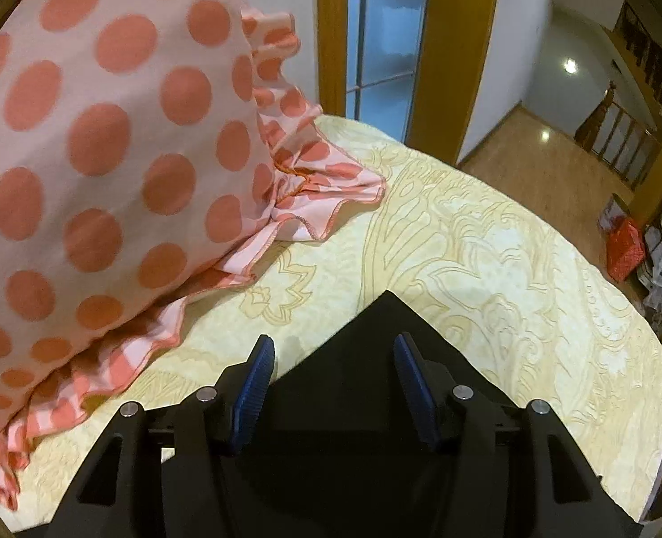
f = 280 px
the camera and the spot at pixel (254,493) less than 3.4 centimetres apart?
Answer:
No
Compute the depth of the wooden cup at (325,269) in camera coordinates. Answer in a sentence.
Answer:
There isn't a wooden cup in this view.
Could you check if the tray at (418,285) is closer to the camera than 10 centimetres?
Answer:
I don't see the tray anywhere in the frame.
